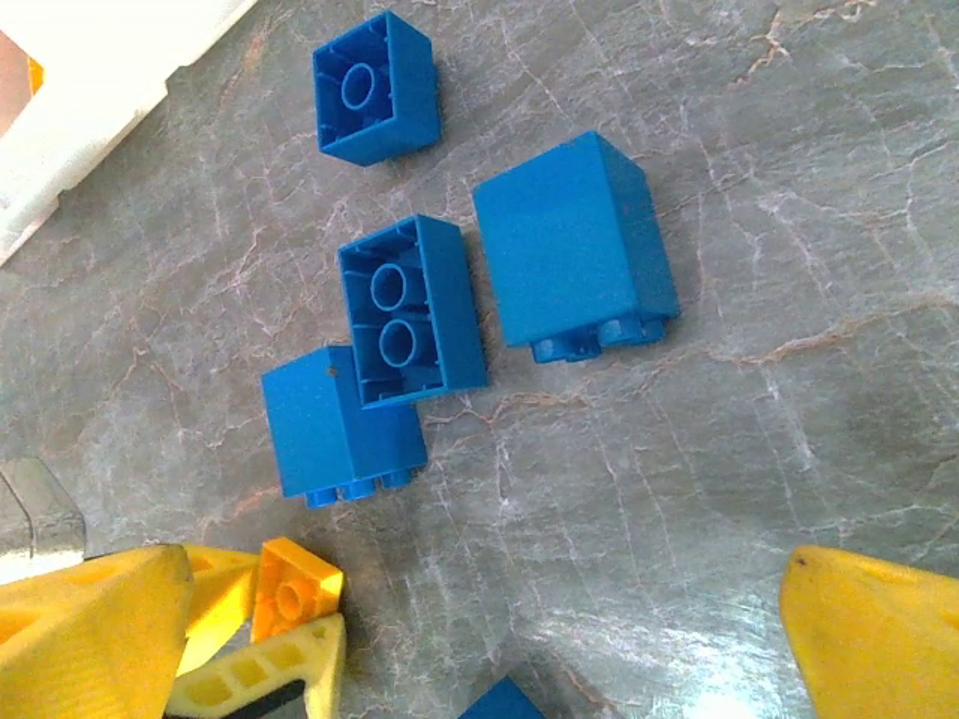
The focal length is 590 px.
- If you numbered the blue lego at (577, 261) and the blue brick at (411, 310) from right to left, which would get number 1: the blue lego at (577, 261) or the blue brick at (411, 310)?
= the blue lego
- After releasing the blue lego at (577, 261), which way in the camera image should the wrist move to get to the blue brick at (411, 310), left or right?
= left
